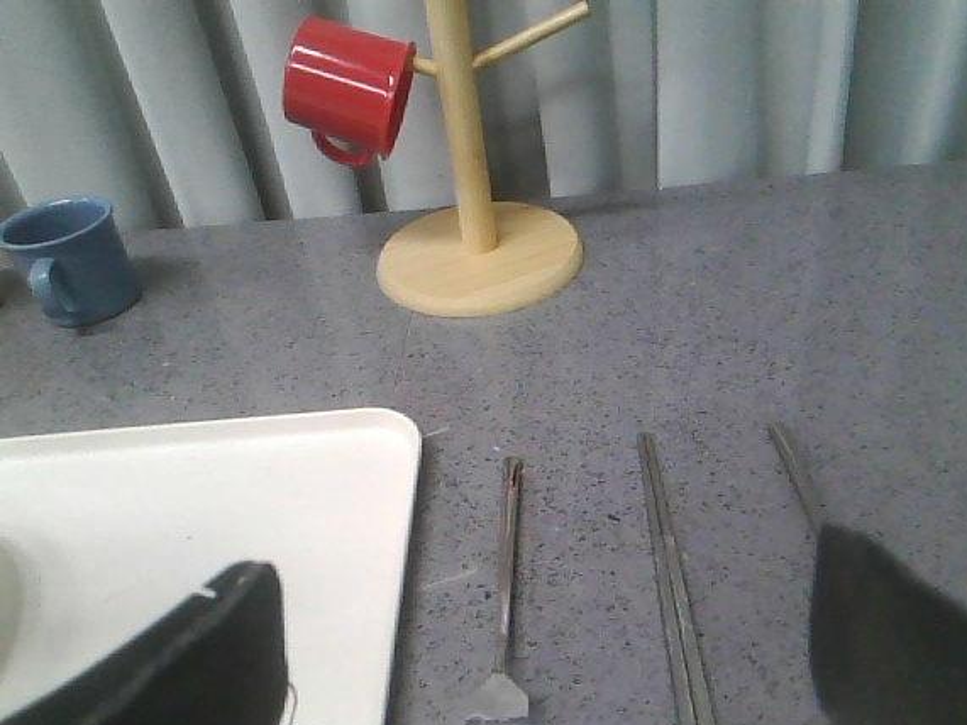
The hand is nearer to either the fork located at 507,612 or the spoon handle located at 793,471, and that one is the fork.
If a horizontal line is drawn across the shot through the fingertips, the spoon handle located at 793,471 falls above it.
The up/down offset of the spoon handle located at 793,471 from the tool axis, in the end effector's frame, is 11.3 cm down.
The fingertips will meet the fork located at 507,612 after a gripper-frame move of 1.7 cm left, 14.8 cm down and 20.7 cm forward.
